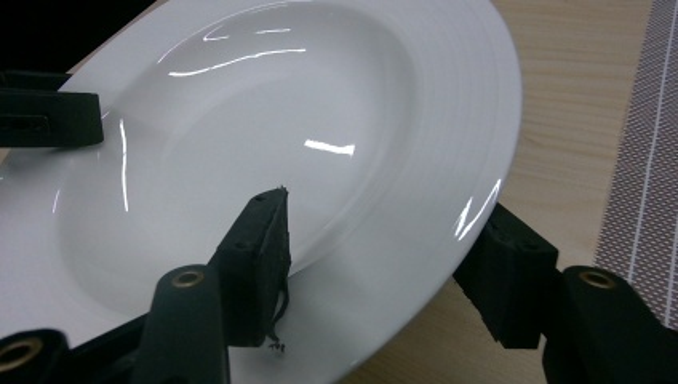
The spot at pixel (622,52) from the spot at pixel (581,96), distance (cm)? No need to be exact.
5 cm
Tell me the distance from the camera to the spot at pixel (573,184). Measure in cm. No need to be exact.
17 cm
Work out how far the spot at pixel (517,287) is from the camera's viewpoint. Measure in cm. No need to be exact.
7 cm
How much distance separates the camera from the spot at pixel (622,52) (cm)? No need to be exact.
21 cm
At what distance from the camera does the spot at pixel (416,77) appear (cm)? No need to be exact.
11 cm
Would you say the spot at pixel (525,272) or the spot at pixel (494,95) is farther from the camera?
the spot at pixel (494,95)
